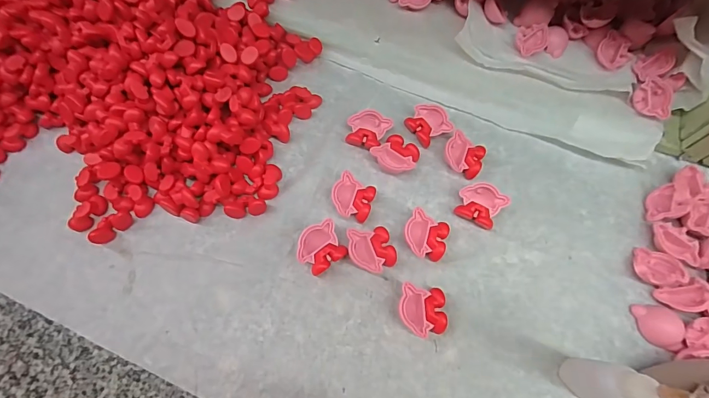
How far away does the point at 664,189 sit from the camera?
1.003 feet

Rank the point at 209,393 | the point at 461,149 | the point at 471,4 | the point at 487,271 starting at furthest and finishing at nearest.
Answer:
the point at 471,4
the point at 461,149
the point at 487,271
the point at 209,393

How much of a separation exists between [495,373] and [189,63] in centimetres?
33.2

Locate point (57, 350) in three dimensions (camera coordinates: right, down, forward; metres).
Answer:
(-0.207, 0.106, 0.258)

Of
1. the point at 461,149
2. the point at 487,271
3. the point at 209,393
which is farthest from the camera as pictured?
the point at 461,149

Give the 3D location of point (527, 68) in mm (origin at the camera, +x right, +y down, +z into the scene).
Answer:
(159, -120, 340)

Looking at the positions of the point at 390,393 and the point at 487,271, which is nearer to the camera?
the point at 390,393

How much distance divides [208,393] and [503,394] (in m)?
0.20

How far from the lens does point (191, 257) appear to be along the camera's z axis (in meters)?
0.28

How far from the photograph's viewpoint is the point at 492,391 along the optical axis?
255 millimetres

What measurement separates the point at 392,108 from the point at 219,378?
10.26 inches

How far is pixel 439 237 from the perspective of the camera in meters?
0.28

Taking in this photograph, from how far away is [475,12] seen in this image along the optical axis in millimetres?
352

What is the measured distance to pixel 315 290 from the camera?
0.916 ft

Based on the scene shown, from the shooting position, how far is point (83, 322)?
265mm

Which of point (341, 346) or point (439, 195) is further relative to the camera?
point (439, 195)

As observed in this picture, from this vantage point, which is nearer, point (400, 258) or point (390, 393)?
point (390, 393)

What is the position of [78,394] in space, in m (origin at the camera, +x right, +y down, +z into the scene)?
(-0.185, 0.131, 0.248)

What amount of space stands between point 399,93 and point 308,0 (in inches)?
5.42

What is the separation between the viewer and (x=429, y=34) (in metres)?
0.36

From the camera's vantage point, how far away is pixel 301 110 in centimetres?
33.3

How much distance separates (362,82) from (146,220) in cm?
22.5

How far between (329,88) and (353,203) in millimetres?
128
